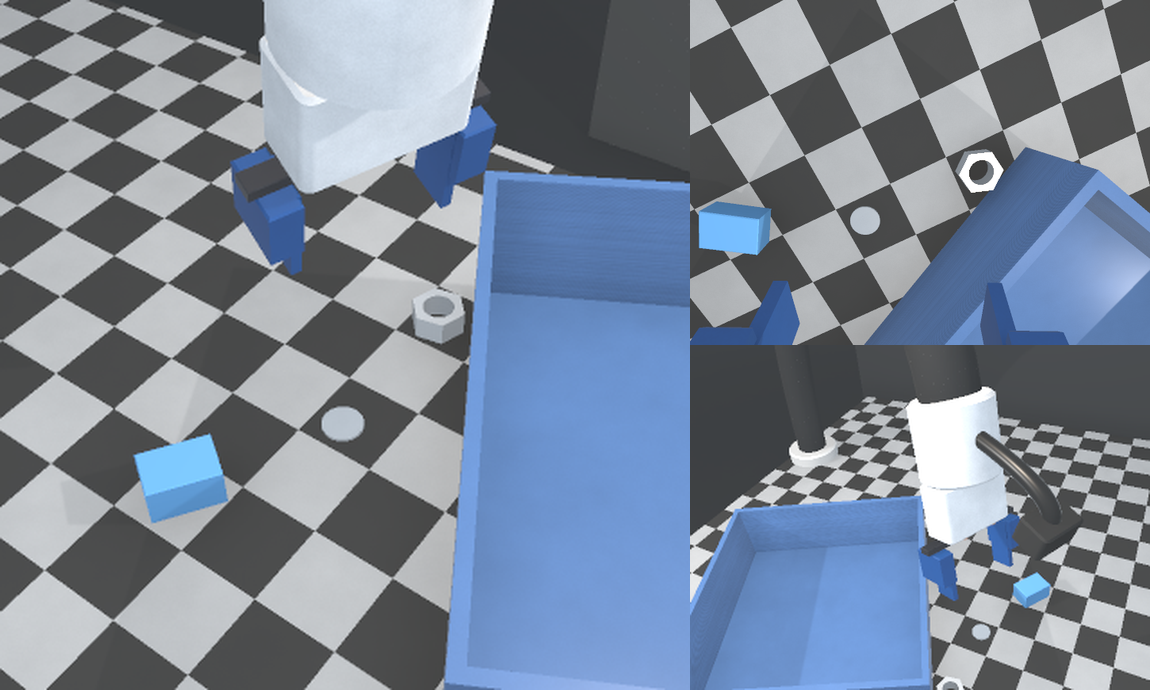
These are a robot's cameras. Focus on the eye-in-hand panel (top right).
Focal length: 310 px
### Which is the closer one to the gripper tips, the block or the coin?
coin

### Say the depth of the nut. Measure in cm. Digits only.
21.4

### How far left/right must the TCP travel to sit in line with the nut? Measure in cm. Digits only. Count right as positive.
+5.9

